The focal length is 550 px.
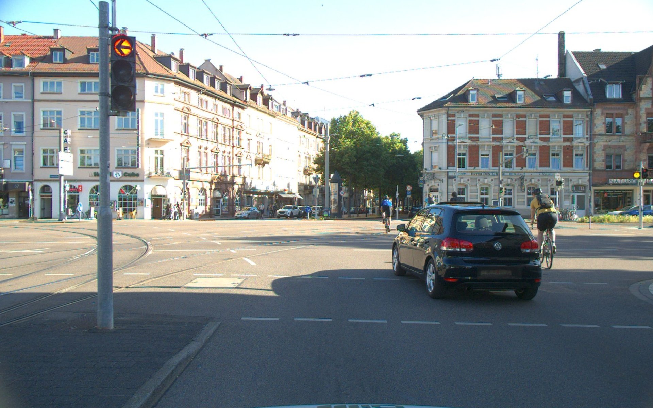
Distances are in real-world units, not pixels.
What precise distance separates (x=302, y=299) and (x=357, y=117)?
2482 inches

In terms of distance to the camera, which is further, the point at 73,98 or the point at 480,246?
the point at 73,98

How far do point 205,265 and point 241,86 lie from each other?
68.9 metres

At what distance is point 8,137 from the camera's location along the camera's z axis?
5692cm

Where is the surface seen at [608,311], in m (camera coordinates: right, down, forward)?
(4.03, 1.54, 8.01)

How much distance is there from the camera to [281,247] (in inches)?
679

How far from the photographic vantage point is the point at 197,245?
17.8 metres

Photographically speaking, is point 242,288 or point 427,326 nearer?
point 427,326

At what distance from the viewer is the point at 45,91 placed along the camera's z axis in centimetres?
5728

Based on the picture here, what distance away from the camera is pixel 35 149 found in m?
57.0

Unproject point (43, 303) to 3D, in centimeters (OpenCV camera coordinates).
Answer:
(-399, 136, 759)

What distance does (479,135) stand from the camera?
2281 inches

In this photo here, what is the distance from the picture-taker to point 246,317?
7102mm

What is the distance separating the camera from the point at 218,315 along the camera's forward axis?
23.3 feet

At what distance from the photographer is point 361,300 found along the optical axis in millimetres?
8387

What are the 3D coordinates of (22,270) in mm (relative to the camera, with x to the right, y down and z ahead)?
(-6420, 1377, 11418)

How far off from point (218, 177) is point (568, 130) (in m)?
40.7

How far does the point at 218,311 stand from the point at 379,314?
2.13m

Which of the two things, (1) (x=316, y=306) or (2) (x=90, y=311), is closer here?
(2) (x=90, y=311)

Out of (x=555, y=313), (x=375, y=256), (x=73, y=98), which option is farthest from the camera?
(x=73, y=98)

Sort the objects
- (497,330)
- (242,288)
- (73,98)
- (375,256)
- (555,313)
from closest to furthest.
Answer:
(497,330) < (555,313) < (242,288) < (375,256) < (73,98)

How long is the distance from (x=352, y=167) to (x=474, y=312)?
6157 cm

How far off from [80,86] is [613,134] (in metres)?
56.3
